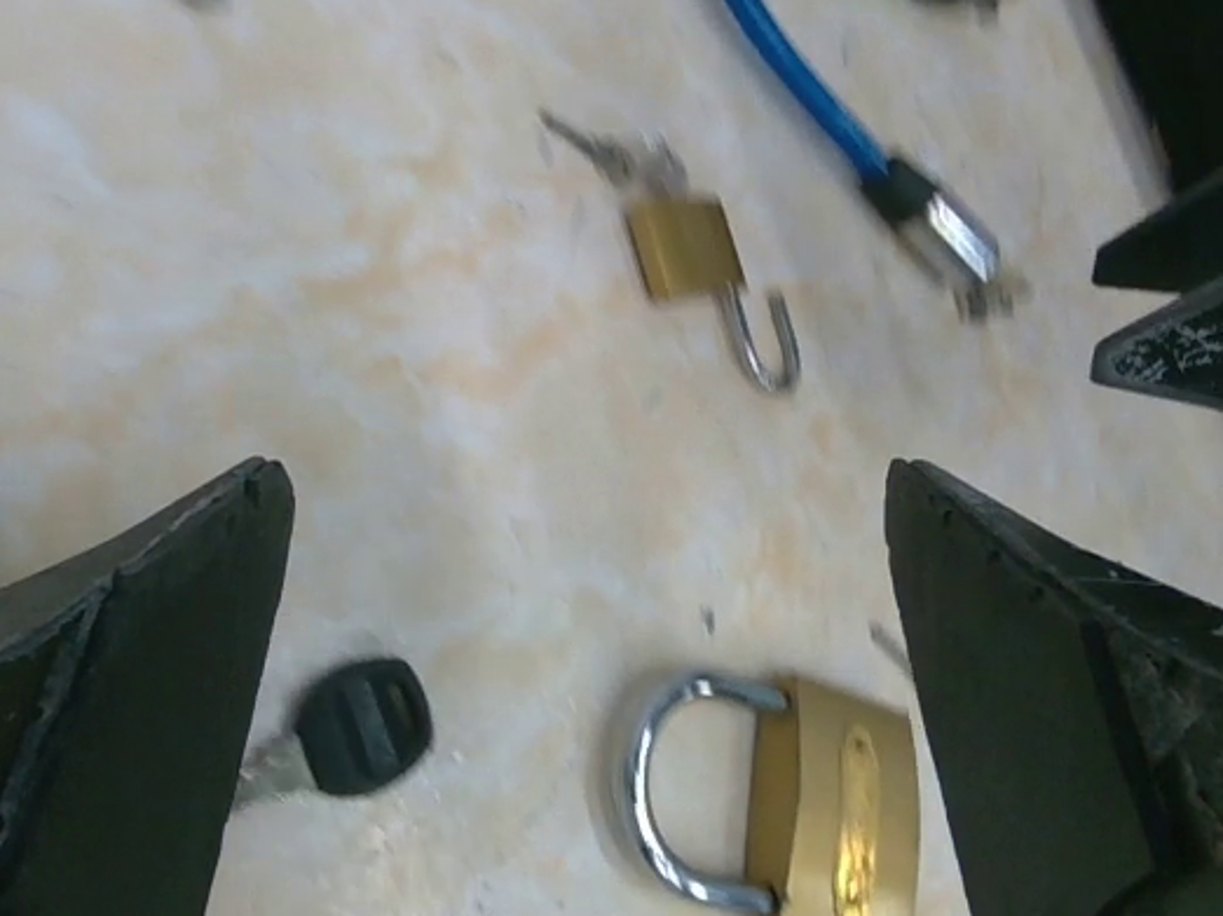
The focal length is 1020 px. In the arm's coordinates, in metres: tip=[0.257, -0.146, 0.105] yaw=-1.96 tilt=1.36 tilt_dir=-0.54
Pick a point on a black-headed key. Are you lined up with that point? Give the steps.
Black-headed key: pixel (352, 725)
Where the gripper would land, going straight down: (337, 599)
Gap right in the image ≈ 0.004 m
Gap up in the image ≈ -0.026 m
Image right, in the arm's axes = (cos(yaw), sin(yaw)) = (cos(-1.96), sin(-1.96)) = (-0.379, -0.925)
Image up, in the arm's axes = (-sin(yaw), cos(yaw)) = (0.925, -0.379)
Move = gap right * image right + gap up * image up = 0.004 * (-0.379, -0.925) + (-0.026) * (0.925, -0.379) = (-0.026, 0.006) m
New position = tip + move = (0.257, -0.146) + (-0.026, 0.006) = (0.231, -0.140) m
Distance to move = sqrt((-0.026)^2 + 0.006^2) = 0.027 m
Lined up (within 0.02 m)? 0.027 >= 0.02, so no
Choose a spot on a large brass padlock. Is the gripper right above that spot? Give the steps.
Large brass padlock: pixel (802, 795)
Where the gripper would land, going straight down: (337, 599)
Gap right in the image ≈ 0.126 m
Gap up in the image ≈ -0.037 m
Image right, in the arm's axes = (cos(yaw), sin(yaw)) = (cos(-1.96), sin(-1.96)) = (-0.379, -0.925)
Image up, in the arm's axes = (-sin(yaw), cos(yaw)) = (0.925, -0.379)
Move = gap right * image right + gap up * image up = 0.126 * (-0.379, -0.925) + (-0.037) * (0.925, -0.379) = (-0.082, -0.103) m
New position = tip + move = (0.257, -0.146) + (-0.082, -0.103) = (0.175, -0.249) m
Distance to move = sqrt((-0.082)^2 + (-0.103)^2) = 0.132 m
Lined up (within 0.02 m)? 0.132 >= 0.02, so no
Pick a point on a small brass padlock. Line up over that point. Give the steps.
Small brass padlock: pixel (685, 247)
Where the gripper would land, going straight down: (337, 599)
Gap right in the image ≈ 0.095 m
Gap up in the image ≈ 0.118 m
Image right, in the arm's axes = (cos(yaw), sin(yaw)) = (cos(-1.96), sin(-1.96)) = (-0.379, -0.925)
Image up, in the arm's axes = (-sin(yaw), cos(yaw)) = (0.925, -0.379)
Move = gap right * image right + gap up * image up = 0.095 * (-0.379, -0.925) + 0.118 * (0.925, -0.379) = (0.073, -0.133) m
New position = tip + move = (0.257, -0.146) + (0.073, -0.133) = (0.330, -0.279) m
Distance to move = sqrt(0.073^2 + (-0.133)^2) = 0.152 m
Lined up before the move (within 0.02 m)? 0.152 >= 0.02, so no
